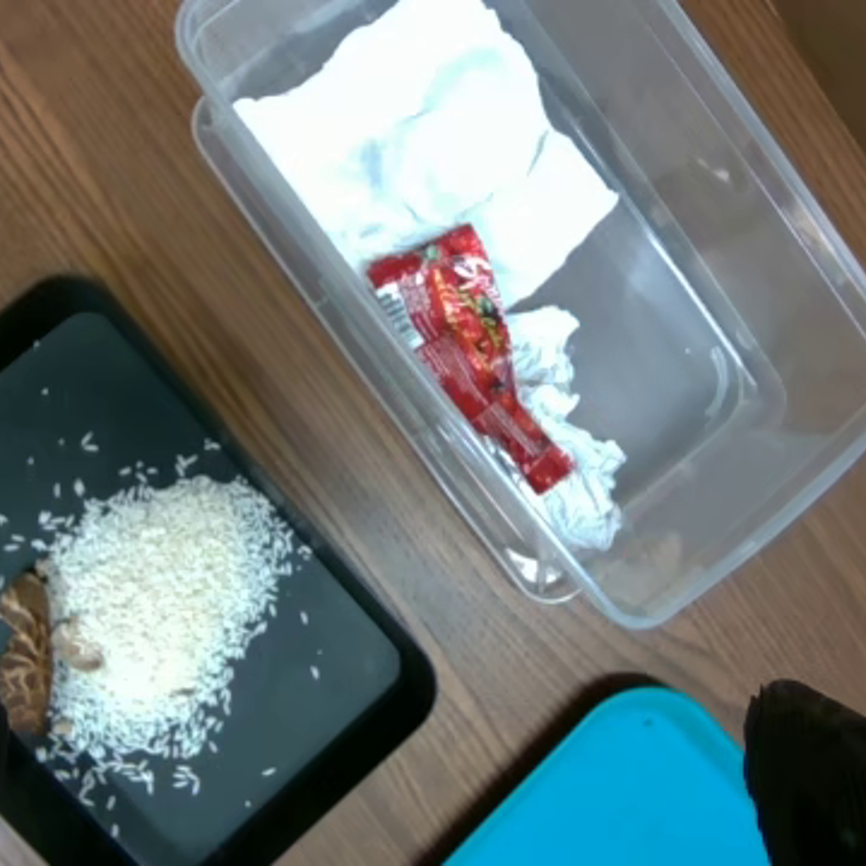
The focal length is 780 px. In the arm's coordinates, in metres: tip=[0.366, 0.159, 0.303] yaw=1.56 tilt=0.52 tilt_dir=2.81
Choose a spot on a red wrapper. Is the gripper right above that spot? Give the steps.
Red wrapper: at (434, 285)
Going straight down, the gripper lands at: (269, 525)
Offset right in the picture ≈ 0.075 m
Offset up in the picture ≈ 0.119 m
Picture right, in the arm's axes = (cos(yaw), sin(yaw)) = (cos(1.56), sin(1.56)) = (0.011, 1.000)
Picture up, in the arm's axes = (-sin(yaw), cos(yaw)) = (-1.000, 0.011)
Move = offset right × picture right + offset up × picture up = 0.075 × (0.011, 1.000) + 0.119 × (-1.000, 0.011) = (-0.118, 0.076) m
Goal = tip + move = (0.366, 0.159) + (-0.118, 0.076) = (0.248, 0.235) m
Length of the move = √((-0.118)² + 0.076²) = 0.140 m
Lined up (within 0.02 m)? 0.140 ≥ 0.02, so no
